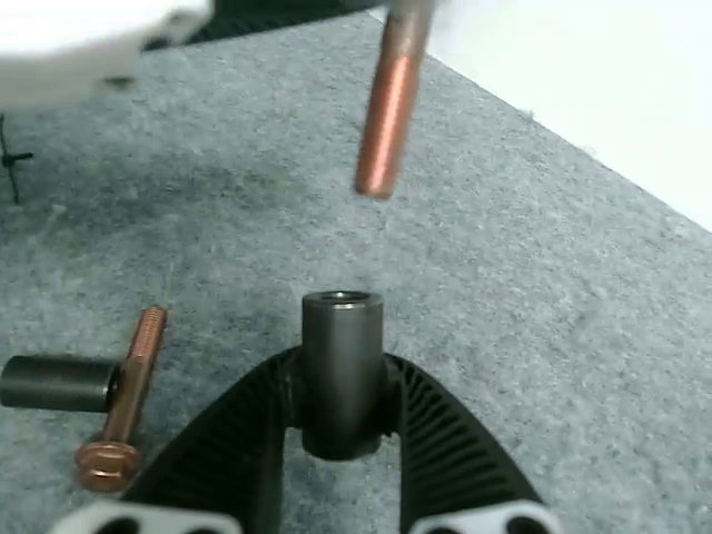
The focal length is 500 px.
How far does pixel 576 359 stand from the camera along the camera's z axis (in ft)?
0.84

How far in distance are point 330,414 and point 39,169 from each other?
23.4 cm

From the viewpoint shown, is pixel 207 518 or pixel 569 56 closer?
pixel 207 518

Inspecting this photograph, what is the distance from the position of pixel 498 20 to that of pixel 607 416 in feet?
1.15

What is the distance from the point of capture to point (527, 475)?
0.676ft

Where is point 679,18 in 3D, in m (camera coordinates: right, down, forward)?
(0.220, -0.176, 0.354)

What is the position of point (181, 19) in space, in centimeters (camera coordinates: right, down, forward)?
(-3.5, -4.6, 9.4)

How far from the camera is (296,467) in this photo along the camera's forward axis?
184mm

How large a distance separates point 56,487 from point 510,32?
450mm

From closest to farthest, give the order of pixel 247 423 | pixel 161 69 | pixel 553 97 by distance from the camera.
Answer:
pixel 247 423 < pixel 161 69 < pixel 553 97

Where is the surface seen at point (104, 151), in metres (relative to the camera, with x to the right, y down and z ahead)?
(-0.145, -0.063, 0.276)

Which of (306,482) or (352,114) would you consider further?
(352,114)

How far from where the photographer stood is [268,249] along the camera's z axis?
256 millimetres

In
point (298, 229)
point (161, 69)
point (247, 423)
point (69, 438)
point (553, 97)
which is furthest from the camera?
point (553, 97)

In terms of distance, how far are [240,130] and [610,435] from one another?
0.883 ft

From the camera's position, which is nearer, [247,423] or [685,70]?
[247,423]

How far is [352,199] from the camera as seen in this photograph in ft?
0.99

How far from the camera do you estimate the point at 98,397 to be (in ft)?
0.56

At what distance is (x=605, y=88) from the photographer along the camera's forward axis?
40.4cm

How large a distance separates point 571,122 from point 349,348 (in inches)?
15.76

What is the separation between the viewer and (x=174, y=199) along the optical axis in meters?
0.26

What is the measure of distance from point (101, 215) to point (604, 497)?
259 millimetres

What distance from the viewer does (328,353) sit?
0.10 meters
